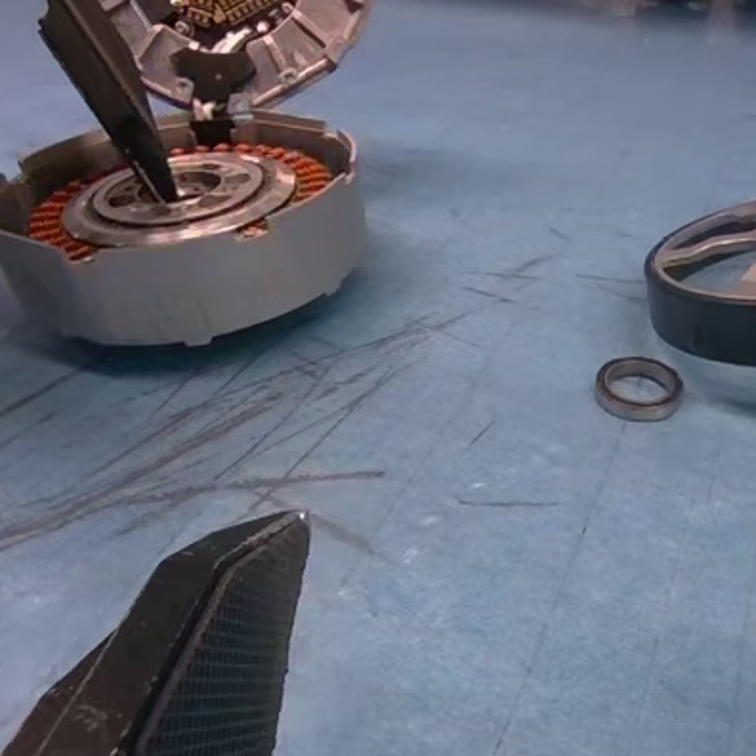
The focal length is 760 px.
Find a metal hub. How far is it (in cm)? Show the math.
Position in the image: (228, 189)
Endpoints: (63, 219), (294, 177)
Apparent span = √((294 − 63)² + (219 − 177)²) = 235 px
Real span ≈ 6.2 cm
Depth = focal length × real span / apparent span = 760 × 6.2 / 235 = 20.1 cm
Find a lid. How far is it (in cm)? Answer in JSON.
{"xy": [294, 37], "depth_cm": 24.1}
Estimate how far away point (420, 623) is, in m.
0.137
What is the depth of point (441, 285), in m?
0.228
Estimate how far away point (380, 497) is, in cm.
16.1
